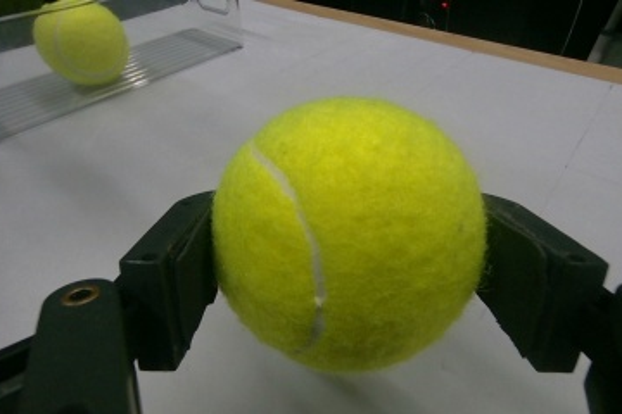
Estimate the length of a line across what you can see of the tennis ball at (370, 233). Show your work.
Actual size ≈ 5.5 cm
Edges: (213, 233), (484, 233)
Size in the image = 484 - 213 = 271 px
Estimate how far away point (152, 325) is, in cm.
6.8
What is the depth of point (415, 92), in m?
0.306
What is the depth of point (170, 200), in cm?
21.1
